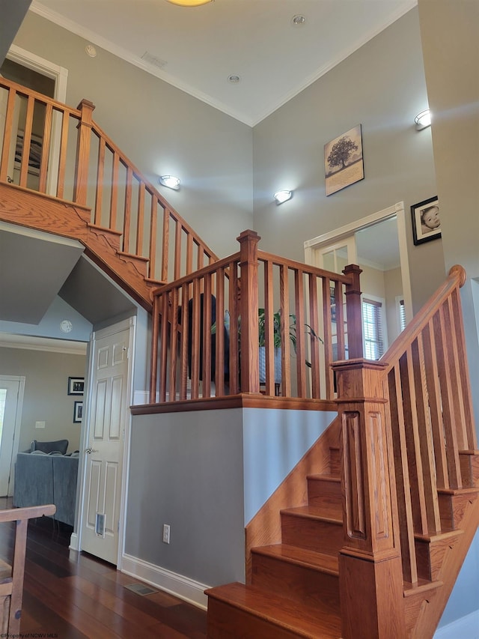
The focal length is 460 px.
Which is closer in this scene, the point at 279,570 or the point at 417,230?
the point at 279,570

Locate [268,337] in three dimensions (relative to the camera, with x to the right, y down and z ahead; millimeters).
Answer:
(172, 107, 2740)

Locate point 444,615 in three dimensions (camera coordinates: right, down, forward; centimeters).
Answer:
(90, 130, 201)

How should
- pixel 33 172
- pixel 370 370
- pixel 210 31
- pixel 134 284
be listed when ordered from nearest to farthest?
1. pixel 370 370
2. pixel 134 284
3. pixel 210 31
4. pixel 33 172

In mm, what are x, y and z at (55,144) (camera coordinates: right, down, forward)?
(-1931, -1825, 4793)

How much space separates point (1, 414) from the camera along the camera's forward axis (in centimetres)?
825

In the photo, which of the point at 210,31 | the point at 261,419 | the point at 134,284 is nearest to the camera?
the point at 261,419

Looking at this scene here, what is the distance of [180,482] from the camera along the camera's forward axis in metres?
2.93

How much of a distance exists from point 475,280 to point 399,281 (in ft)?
16.2

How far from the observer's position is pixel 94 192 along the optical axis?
4.88 m

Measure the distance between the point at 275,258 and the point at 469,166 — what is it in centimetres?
123

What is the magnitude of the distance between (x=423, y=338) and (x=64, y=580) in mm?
2879

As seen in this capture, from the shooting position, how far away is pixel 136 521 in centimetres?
332

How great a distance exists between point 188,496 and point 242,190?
14.6ft

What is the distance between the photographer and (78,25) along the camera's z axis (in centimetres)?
500

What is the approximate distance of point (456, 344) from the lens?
2.43m

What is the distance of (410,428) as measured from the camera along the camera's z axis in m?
1.93

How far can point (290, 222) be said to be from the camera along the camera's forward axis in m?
5.60

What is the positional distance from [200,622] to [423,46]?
368 cm

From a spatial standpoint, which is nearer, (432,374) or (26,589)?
(432,374)

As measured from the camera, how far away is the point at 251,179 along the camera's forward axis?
20.9 feet

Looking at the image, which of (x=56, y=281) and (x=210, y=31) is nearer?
(x=56, y=281)

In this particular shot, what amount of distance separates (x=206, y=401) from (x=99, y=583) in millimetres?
1537
